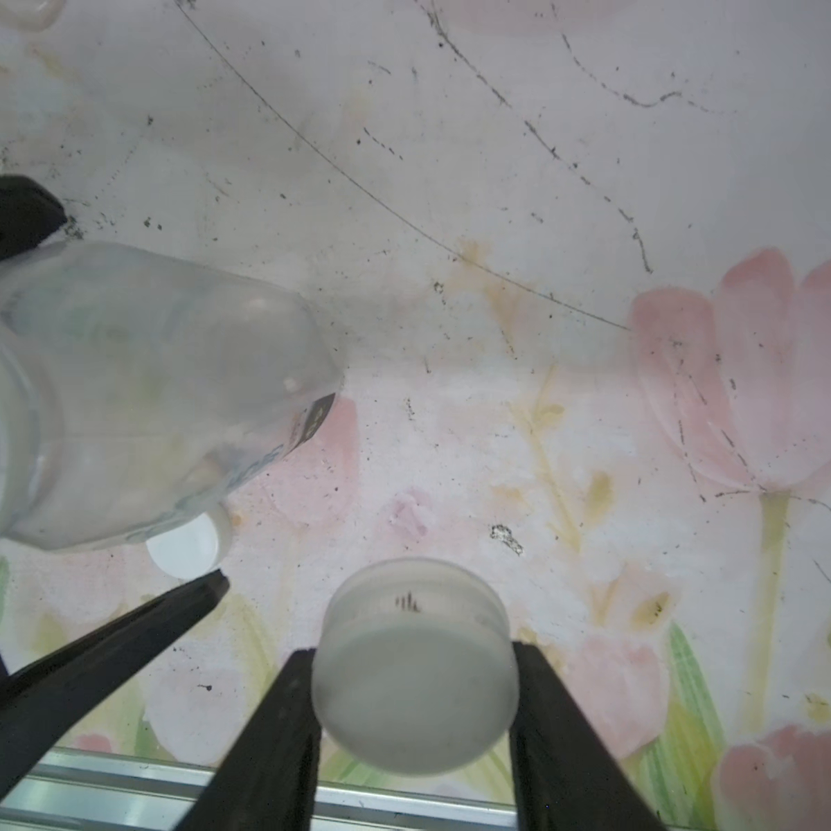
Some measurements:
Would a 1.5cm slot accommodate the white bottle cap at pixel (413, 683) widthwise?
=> Nope.
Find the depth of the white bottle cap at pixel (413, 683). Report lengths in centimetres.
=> About 8.2cm.
